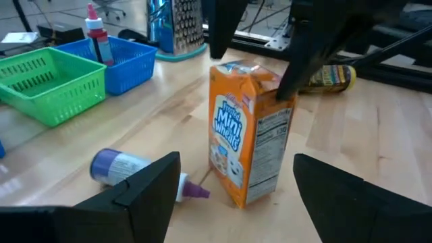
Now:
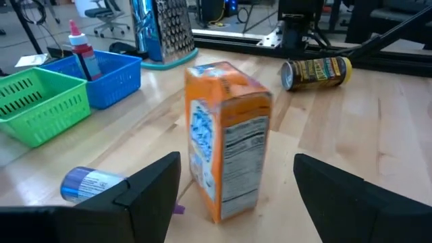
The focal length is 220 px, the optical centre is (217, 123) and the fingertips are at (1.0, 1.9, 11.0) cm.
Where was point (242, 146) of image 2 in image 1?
[269, 136]
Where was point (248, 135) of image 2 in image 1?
[274, 125]
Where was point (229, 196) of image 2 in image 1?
[254, 181]
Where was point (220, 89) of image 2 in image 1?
[252, 84]
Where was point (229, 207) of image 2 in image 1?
[253, 192]
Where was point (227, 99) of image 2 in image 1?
[261, 93]
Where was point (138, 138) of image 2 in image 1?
[155, 126]
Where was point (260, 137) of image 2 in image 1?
[284, 127]
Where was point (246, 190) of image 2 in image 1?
[268, 175]
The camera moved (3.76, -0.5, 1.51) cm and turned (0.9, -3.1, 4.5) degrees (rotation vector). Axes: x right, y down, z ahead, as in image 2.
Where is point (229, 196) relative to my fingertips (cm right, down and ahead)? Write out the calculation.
Same point in image 1: (254, 181)
Lens distortion: small
With the camera's turn undone = (254, 181) rotated by (-0.9, 3.1, -4.5) degrees = (271, 182)
Shift in x = 271 - 229 = 42 px
Pixels from centre = 271 - 217 = 54 px
Depth = (focal length * move right - pixels from centre * move ahead) / shift = (220 * 3.76 - 54 * 1.51) / 42 = (827.2 - 81.54) / 42 = 745.66 / 42 = 17.8 cm
Right of the camera = (x - centre x) * depth / focal length = (229 - 217) * 17.8 / 220 = 1.0 cm
Down from the camera = (y - centre y) * depth / focal length = (196 - 123) * 17.8 / 220 = 5.9 cm
From the fingertips = (right, down, depth) - fingertips = (1.0, 5.9, 17.8) - (1.0, 1.9, 11.0) = (0.0, 4.0, 6.8) cm
Between the fingers? no
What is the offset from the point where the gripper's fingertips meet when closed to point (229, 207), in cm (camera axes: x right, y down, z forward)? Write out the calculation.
Same point in image 1: (253, 192)
Lens distortion: small
With the camera's turn undone = (253, 192) rotated by (-0.9, 3.1, -4.5) degrees = (271, 193)
Shift in x = 271 - 229 = 42 px
Pixels from centre = 271 - 217 = 54 px
Depth = (focal length * move right - pixels from centre * move ahead) / shift = (220 * 3.76 - 54 * 1.51) / 42 = (827.2 - 81.54) / 42 = 745.66 / 42 = 17.8 cm
Right of the camera = (x - centre x) * depth / focal length = (229 - 217) * 17.8 / 220 = 1.0 cm
Down from the camera = (y - centre y) * depth / focal length = (207 - 123) * 17.8 / 220 = 6.8 cm
From the fingertips = (right, down, depth) - fingertips = (1.0, 6.8, 17.8) - (1.0, 1.9, 11.0) = (0.0, 4.9, 6.8) cm
Between the fingers? no
